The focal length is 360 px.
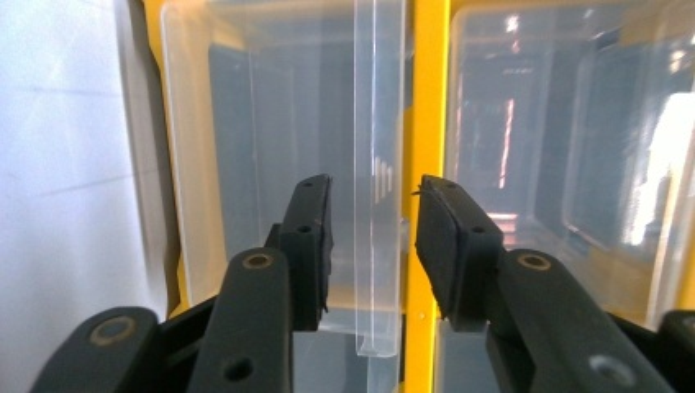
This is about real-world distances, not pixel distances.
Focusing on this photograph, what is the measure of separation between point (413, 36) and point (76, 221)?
0.420ft

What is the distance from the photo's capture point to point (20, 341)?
0.342ft

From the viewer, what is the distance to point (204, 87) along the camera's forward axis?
14.2cm

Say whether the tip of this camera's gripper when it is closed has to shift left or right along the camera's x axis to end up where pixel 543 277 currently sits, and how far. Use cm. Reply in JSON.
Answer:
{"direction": "right", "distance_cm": 2.7}

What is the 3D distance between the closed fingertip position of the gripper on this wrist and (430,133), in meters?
0.033

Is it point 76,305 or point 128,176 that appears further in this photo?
point 128,176

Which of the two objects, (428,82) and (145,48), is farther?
(145,48)

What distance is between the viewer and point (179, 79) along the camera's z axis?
140mm

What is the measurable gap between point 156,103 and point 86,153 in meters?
0.041

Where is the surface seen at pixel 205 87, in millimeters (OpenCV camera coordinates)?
(-57, -44, 142)

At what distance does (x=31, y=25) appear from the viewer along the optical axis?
10.6 cm

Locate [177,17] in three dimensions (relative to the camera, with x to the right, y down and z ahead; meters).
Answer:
(-0.064, -0.068, 0.134)

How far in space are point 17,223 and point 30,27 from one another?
5.8 centimetres

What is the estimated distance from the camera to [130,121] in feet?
0.464

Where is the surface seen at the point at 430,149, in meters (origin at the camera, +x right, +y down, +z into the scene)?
(0.027, -0.015, 0.115)

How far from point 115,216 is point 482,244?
0.433 feet

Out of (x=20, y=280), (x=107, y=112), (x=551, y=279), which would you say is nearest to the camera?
(x=551, y=279)

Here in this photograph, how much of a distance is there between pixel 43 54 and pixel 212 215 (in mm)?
78

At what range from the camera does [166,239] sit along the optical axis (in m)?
0.162

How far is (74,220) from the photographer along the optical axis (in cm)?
11.9

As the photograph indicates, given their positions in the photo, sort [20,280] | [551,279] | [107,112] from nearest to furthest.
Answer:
[551,279], [20,280], [107,112]

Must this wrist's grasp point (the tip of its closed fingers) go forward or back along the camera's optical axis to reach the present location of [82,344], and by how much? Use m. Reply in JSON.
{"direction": "back", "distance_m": 0.060}

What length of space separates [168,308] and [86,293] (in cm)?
4.4

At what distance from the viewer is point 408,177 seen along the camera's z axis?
11.6 cm

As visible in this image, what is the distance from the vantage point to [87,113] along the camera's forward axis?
123 mm

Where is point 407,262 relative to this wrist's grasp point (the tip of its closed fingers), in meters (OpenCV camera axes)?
(0.013, 0.018, 0.017)

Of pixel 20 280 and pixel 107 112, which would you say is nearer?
pixel 20 280
